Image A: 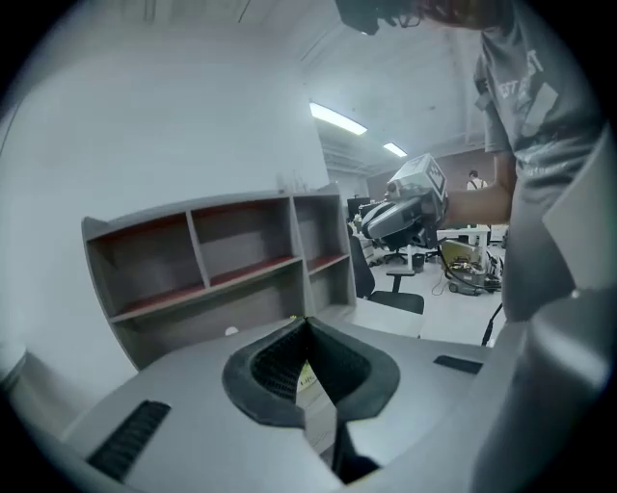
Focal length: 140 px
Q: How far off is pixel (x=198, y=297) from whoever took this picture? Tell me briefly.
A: Depth: 308 millimetres.
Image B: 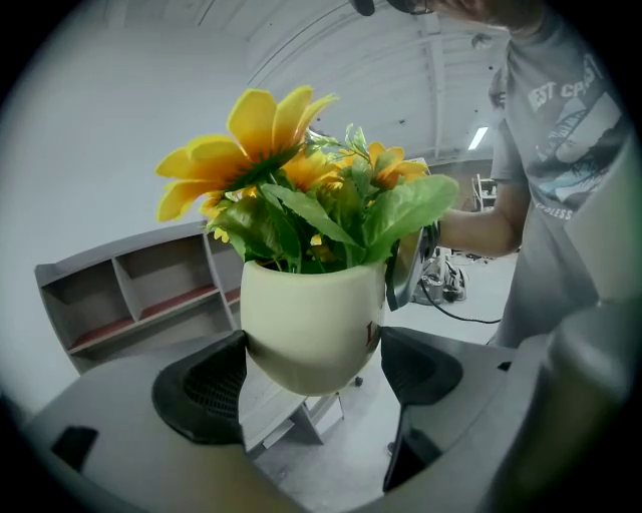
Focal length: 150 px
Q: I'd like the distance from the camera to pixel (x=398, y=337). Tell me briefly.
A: I'd estimate 64 millimetres.
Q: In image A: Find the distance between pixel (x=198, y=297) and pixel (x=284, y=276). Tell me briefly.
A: I'd say 300 millimetres.
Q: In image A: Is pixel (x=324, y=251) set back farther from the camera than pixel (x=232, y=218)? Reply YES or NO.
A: YES
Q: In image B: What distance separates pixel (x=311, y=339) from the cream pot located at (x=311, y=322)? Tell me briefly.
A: Estimated: 9 millimetres.
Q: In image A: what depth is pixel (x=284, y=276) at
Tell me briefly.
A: It's 538 millimetres away.
